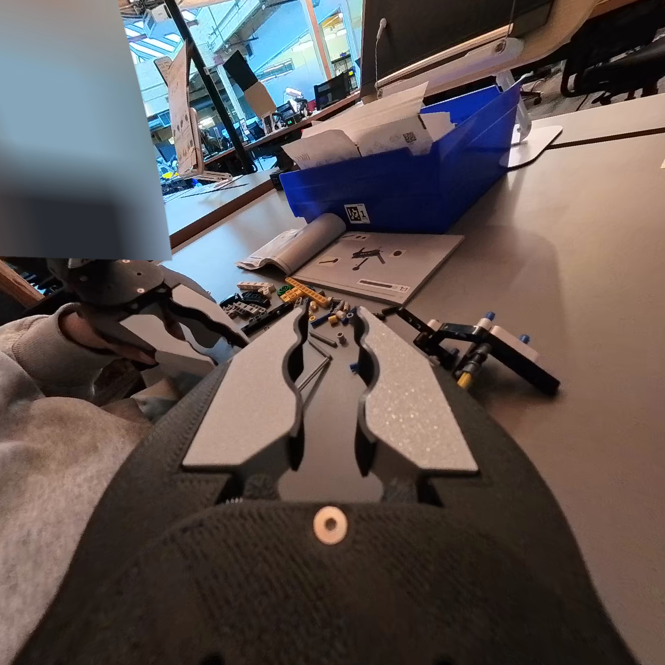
Estimate depth: the blue bin at 406,180. About 31.6 centimetres
How far away does the spot at pixel 14,483 sit from the point where this was shot? About 17.1 centimetres
I need to know which is nearer the camera, the spot at pixel 638,198 or the spot at pixel 206,412. The spot at pixel 206,412
When you look at this picture and think about how far things are from the camera, which would you say is nearer, the spot at pixel 477,502 or the spot at pixel 337,292? The spot at pixel 477,502
I need to know which of the spot at pixel 11,605 and the open instruction booklet at 363,262 is farther from the camera. The open instruction booklet at 363,262
Depth to the spot at pixel 619,167, please. About 31.2 centimetres
Q: distance between the open instruction booklet at 363,262 and the blue bin at 406,180? About 10.2 centimetres
